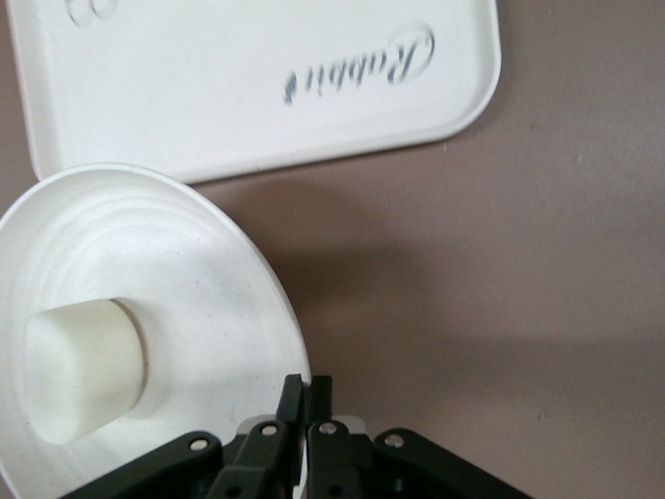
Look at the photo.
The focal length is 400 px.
<question>In this picture, how far from the camera is the spot at (x=100, y=198) (m)? No need to be exact. Answer in a sentence.</question>
<answer>As far as I can tell, the spot at (x=100, y=198) is 0.17m from the camera.</answer>
<question>Can you tell how far the spot at (x=75, y=211) is from the camera (m)? No need to be exact. Answer in a sentence.</question>
<answer>Looking through the camera, the spot at (x=75, y=211) is about 0.17m away.</answer>
<question>Say how far the spot at (x=75, y=211) is from the spot at (x=277, y=43). I need it in m. No need to be exact. Answer in a sentence.</question>
<answer>The vector from the spot at (x=75, y=211) to the spot at (x=277, y=43) has a length of 0.14m.</answer>
<question>what is distance between the spot at (x=100, y=198) and the spot at (x=404, y=140)
I need it in m. No need to be exact. Answer in a sentence.</question>
<answer>The vector from the spot at (x=100, y=198) to the spot at (x=404, y=140) has a length of 0.15m.</answer>
<question>Estimate depth: the spot at (x=404, y=140). I need it in m. No need to be exact. Answer in a sentence.</question>
<answer>The range from the camera to the spot at (x=404, y=140) is 0.21m.</answer>
<question>I need to know: is the spot at (x=54, y=294) over 0.4m from the camera?</question>
<answer>No.</answer>
